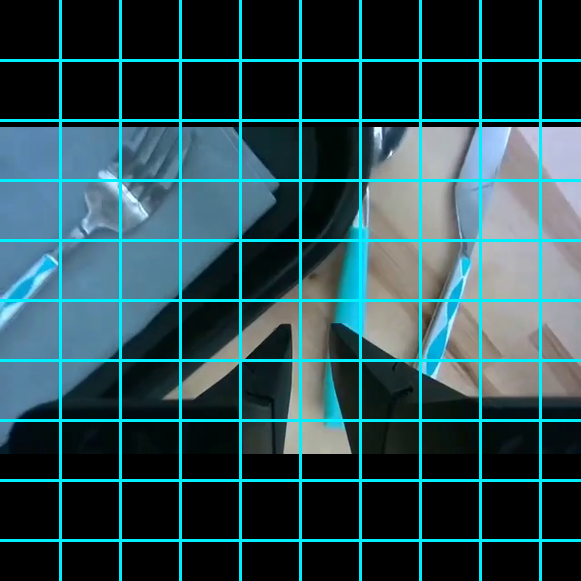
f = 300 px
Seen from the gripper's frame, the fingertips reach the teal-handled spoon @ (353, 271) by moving 2.2cm to the right, 1.2cm up and 4.8cm forward.
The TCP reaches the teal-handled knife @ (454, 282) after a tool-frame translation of 7.6cm to the right, 0.6cm up and 5.1cm forward.
